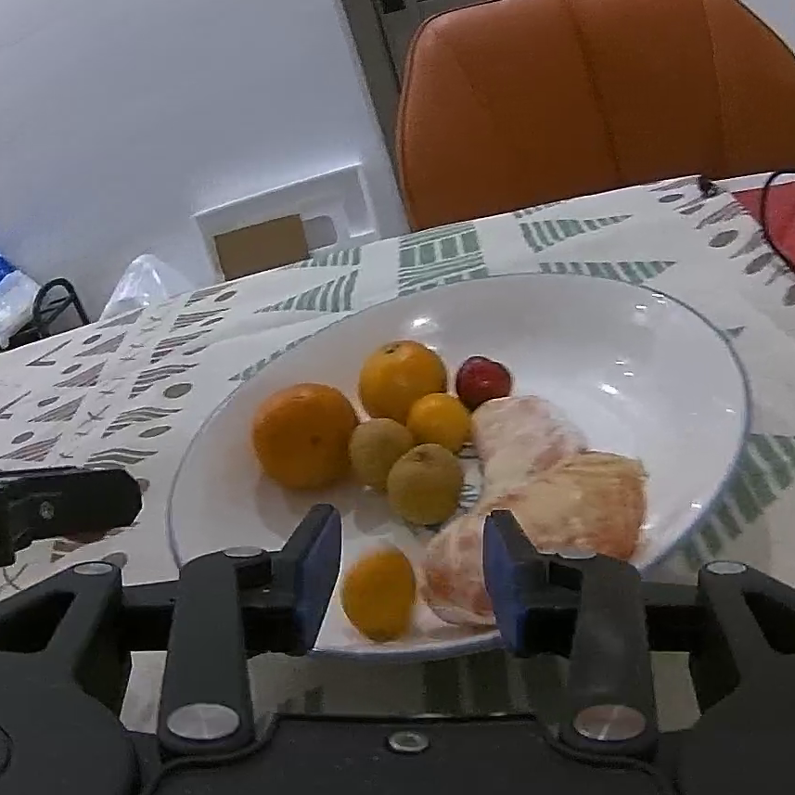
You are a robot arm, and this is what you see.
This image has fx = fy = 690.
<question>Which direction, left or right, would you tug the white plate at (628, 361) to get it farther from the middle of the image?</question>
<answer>right</answer>
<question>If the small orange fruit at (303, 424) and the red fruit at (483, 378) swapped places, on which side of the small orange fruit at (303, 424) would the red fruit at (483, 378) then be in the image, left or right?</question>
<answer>left</answer>
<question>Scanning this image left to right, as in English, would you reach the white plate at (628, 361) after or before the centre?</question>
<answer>after</answer>
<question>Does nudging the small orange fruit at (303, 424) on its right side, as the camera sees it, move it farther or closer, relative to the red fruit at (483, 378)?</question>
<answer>farther</answer>
